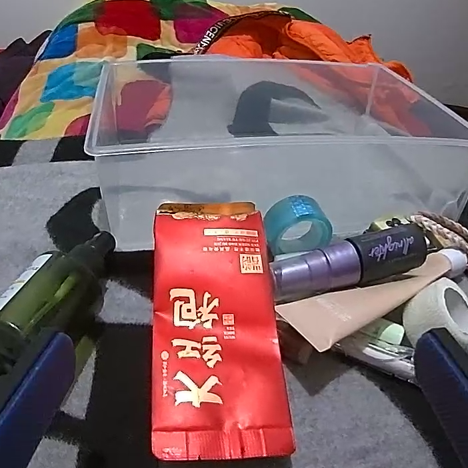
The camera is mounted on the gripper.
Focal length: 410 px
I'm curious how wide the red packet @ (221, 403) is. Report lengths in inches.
2.1 in
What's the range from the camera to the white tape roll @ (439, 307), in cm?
17.7 cm
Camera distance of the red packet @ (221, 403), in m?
0.146 m
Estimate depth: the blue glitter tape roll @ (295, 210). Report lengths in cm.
22.9 cm
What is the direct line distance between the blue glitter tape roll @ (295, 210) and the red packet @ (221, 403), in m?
0.118 m
